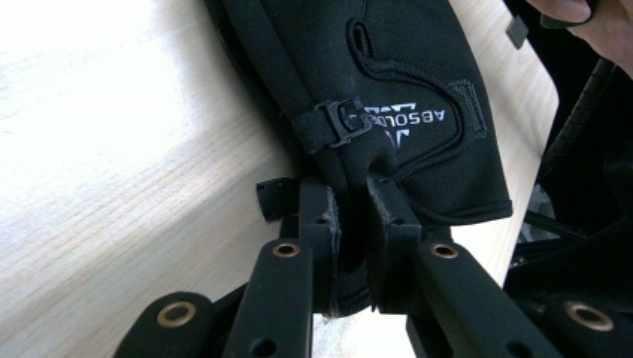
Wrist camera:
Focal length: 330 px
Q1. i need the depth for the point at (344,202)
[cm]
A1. 10.0 cm.

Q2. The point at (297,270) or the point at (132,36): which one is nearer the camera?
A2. The point at (297,270).

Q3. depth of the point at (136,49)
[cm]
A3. 11.2 cm.

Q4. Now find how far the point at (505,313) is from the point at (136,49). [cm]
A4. 12.9 cm.

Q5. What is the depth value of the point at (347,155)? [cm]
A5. 10.0 cm.

